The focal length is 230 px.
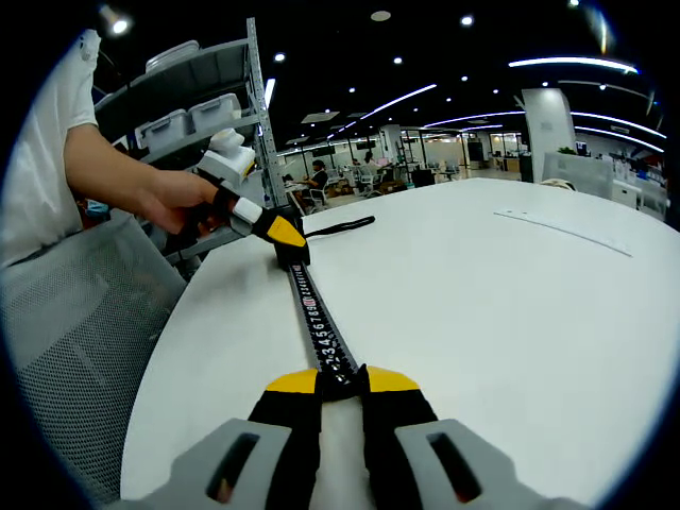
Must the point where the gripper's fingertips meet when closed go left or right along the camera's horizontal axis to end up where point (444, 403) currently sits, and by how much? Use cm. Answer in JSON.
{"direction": "right", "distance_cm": 4.9}

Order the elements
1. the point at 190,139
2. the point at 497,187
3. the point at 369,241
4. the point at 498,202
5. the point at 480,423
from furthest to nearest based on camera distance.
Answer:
the point at 190,139
the point at 497,187
the point at 498,202
the point at 369,241
the point at 480,423

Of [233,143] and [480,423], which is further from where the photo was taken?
[233,143]

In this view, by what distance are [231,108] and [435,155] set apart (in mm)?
5633

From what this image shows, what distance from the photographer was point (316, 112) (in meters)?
4.582

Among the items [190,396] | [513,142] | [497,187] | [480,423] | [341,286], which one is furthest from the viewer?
[513,142]

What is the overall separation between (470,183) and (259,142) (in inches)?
54.92

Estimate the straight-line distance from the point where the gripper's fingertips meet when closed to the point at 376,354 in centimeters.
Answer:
2.3

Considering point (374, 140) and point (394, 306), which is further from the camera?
point (374, 140)

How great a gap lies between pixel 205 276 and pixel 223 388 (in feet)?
0.990

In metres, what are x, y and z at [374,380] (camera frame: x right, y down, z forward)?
(0.014, 0.052, 0.090)

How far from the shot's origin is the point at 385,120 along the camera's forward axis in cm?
523.1

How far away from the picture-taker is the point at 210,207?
0.251 m

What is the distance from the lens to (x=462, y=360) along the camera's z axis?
0.375ft

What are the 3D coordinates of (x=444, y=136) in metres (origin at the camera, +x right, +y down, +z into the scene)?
(2.845, -3.579, 5.132)

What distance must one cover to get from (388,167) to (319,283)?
5.408 meters

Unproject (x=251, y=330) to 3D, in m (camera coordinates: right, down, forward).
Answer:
(-0.085, 0.062, 0.190)

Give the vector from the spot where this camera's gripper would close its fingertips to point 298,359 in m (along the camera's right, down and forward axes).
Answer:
(-0.036, 0.007, 0.023)

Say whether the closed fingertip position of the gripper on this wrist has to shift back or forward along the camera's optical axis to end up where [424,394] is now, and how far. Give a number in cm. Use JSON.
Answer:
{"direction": "back", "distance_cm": 2.3}

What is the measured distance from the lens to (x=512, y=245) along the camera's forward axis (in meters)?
0.227

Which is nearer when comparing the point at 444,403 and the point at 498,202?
the point at 444,403

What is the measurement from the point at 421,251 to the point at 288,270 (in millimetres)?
175

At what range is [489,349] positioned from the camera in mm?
115

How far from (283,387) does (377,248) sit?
24.9cm

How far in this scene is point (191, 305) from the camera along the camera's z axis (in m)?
0.265

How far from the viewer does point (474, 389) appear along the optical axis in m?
0.094

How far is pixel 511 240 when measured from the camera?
240mm
